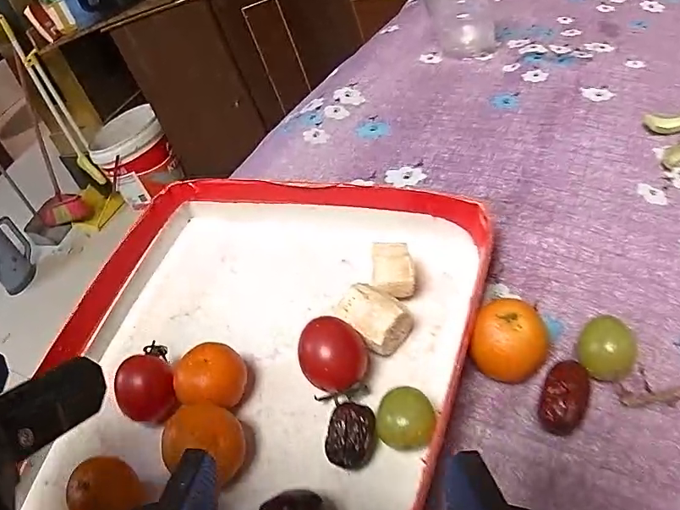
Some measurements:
<question>Robot gripper fingers open to 5 centimetres: is the wrinkled dark date near [349, 435] too wide to fit between them?</question>
<answer>No</answer>
<question>The reddish-brown date near [563, 397] doesn't move. Which way, right or left, does the wrinkled dark date near [349, 435] need to travel in the image to reach it?</question>
<answer>right</answer>
